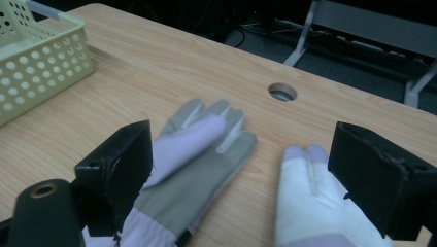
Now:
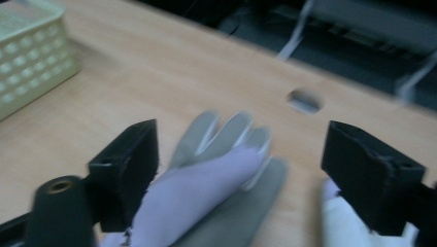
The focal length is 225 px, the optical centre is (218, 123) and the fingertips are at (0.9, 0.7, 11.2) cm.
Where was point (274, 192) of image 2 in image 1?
[243, 156]
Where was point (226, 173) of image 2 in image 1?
[198, 133]
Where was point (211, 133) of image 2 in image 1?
[196, 113]
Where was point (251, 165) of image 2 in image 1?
[219, 129]
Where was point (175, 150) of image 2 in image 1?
[166, 124]
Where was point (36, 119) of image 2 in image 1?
[62, 105]
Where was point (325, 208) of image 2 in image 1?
[282, 168]
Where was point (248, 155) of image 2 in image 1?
[217, 122]
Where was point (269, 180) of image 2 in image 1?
[239, 146]
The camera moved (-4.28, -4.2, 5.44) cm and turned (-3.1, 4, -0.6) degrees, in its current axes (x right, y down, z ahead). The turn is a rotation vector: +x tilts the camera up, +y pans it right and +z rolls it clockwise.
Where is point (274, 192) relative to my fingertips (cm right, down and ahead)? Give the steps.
Match in image 1: (243, 156)
Lens distortion: small
Without the rotation = (243, 156) rotated by (3.1, -4, 0.6) degrees = (227, 144)
Disparity in y = 144 - 192 = -48 px
Pixels from centre = 144 - 123 = 21 px
Depth = (focal length * move down - pixels from centre * move ahead) / disparity = (225 * (-4.2) - 21 * 5.44) / (-48) = (-945 - 114.24) / (-48) = -1059.24 / (-48) = 22.1 cm
Right of the camera: about 5.6 cm
Down from the camera: about 6.9 cm
Offset = (right, down, depth) - fingertips = (5.6, 6.9, 22.1) - (0.9, 0.7, 11.2) = (4.7, 6.2, 10.9) cm
Would the fingertips close on that exact spot? no
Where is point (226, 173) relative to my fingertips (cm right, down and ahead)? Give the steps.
Match in image 1: (198, 133)
Lens distortion: small
Without the rotation = (198, 133) rotated by (3.1, -4, 0.6) degrees = (182, 121)
Disparity in y = 121 - 173 = -52 px
Pixels from centre = 121 - 123 = -2 px
Depth = (focal length * move down - pixels from centre * move ahead) / disparity = (225 * (-4.2) - (-2) * 5.44) / (-52) = (-945 - (-10.88)) / (-52) = -934.12 / (-52) = 18.0 cm
Right of the camera = (x - centre x) * depth / focal length = (226 - 218) * 18.0 / 225 = 0.6 cm
Down from the camera = (y - centre y) * depth / focal length = (173 - 123) * 18.0 / 225 = 4.0 cm
Offset = (right, down, depth) - fingertips = (0.6, 4.0, 18.0) - (0.9, 0.7, 11.2) = (-0.3, 3.3, 6.8) cm
Would the fingertips close on that exact spot? no
